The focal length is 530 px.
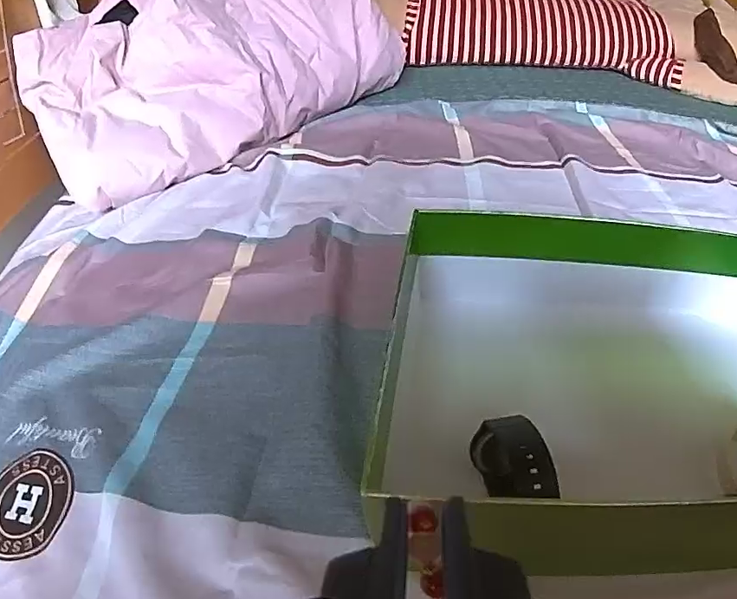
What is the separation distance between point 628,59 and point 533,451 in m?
0.935

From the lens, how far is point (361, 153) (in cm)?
59.7

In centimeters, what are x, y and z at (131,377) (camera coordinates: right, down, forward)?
(-16.7, 4.9, 34.6)

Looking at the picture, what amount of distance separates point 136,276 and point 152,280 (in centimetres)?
2.3

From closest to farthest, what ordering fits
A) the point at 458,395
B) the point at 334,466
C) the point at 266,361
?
the point at 334,466 → the point at 458,395 → the point at 266,361

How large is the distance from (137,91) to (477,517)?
62.0cm

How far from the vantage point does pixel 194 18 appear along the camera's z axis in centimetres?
55.2

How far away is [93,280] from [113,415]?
182 millimetres

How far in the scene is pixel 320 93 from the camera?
0.670 m

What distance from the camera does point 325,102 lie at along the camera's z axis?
683mm

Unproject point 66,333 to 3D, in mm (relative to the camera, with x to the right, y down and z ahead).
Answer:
(-254, 19, 396)

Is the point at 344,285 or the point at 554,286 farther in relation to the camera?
the point at 344,285

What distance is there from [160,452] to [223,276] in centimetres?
16.9

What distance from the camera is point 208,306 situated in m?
0.398

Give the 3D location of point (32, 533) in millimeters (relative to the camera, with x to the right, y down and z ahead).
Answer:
(-208, 130, 252)

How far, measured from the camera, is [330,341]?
35.4cm

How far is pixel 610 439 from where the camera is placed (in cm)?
26.9

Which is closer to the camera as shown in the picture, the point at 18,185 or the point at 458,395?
the point at 458,395

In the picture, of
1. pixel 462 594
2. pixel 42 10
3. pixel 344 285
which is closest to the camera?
pixel 462 594

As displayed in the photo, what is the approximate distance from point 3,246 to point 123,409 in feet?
1.226

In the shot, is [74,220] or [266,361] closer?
[266,361]

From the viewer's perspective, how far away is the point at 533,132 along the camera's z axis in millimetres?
623

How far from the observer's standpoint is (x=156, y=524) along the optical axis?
253 millimetres
